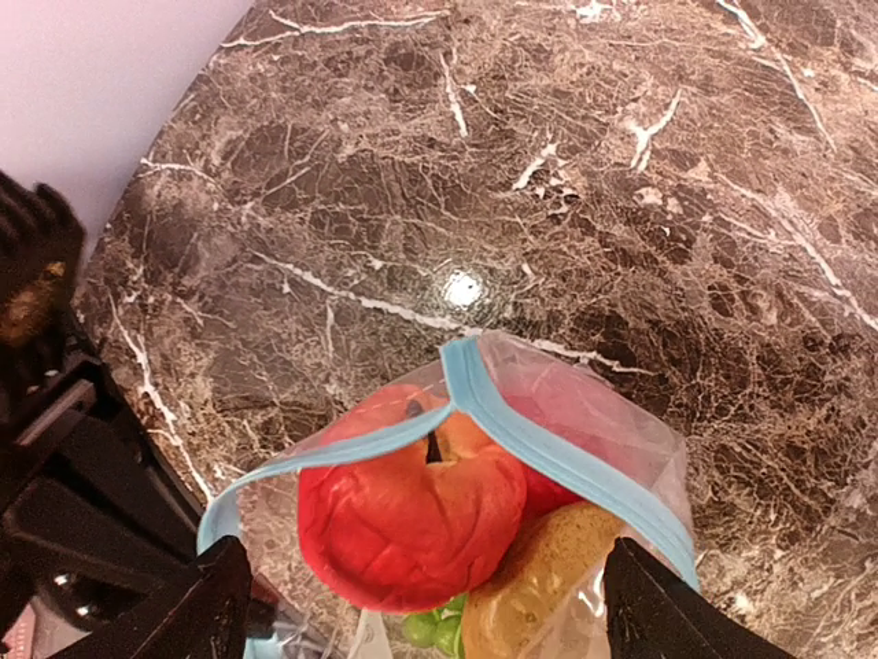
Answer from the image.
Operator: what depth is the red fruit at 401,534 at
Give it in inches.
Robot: 4.6
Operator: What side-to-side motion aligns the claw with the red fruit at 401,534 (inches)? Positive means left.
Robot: +0.3
